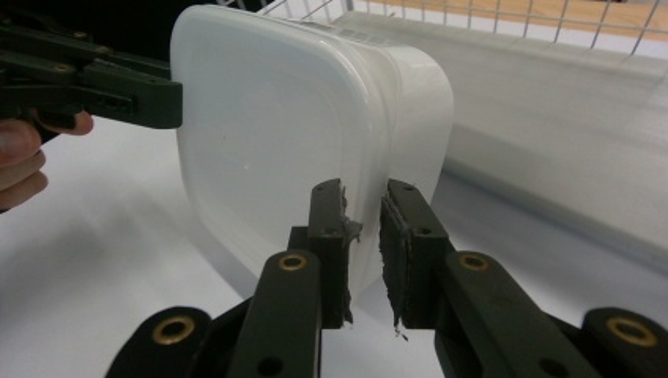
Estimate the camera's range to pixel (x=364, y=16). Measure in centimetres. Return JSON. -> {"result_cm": 38.4}
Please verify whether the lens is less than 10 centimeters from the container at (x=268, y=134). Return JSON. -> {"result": false}
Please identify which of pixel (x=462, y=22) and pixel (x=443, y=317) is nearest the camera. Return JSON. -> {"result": "pixel (x=443, y=317)"}
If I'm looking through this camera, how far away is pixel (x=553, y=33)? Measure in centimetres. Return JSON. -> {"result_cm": 29.5}
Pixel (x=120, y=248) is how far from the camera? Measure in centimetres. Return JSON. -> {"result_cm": 26.4}
